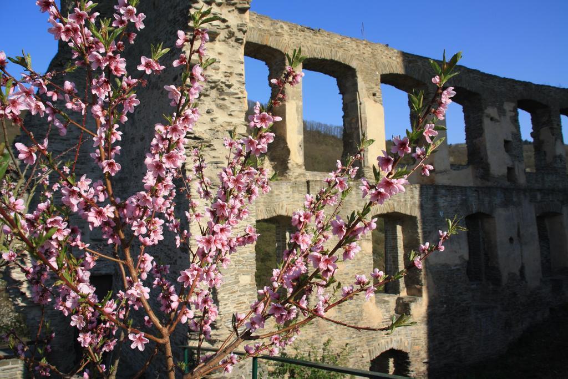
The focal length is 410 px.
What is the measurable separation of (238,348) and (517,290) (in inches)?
409

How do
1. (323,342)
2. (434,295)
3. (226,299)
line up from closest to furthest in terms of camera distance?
(226,299) → (323,342) → (434,295)

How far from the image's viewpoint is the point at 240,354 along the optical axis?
11.9 feet

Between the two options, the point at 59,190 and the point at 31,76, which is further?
the point at 59,190

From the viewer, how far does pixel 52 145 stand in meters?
8.20

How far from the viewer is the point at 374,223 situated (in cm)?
245

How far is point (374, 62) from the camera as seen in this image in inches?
471

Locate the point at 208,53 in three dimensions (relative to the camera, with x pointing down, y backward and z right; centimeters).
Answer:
(-170, -516, -94)

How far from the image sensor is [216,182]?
516 cm

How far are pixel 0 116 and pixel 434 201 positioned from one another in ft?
34.1

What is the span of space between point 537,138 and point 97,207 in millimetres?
17986

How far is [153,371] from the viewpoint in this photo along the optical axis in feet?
19.2

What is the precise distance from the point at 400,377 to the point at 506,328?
11369 millimetres

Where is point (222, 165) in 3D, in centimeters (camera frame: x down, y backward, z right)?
(-30, -522, -78)

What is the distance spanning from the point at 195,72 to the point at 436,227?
966 centimetres

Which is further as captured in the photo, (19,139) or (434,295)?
(434,295)

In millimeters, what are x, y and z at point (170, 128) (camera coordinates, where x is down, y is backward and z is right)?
(-373, -2516, -693)

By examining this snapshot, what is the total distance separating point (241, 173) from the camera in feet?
9.69

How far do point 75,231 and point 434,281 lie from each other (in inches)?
386

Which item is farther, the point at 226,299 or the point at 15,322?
the point at 15,322

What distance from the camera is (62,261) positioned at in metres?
2.16

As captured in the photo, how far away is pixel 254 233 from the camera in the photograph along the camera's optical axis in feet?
10.7

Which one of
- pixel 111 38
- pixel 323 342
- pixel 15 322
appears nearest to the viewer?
pixel 111 38
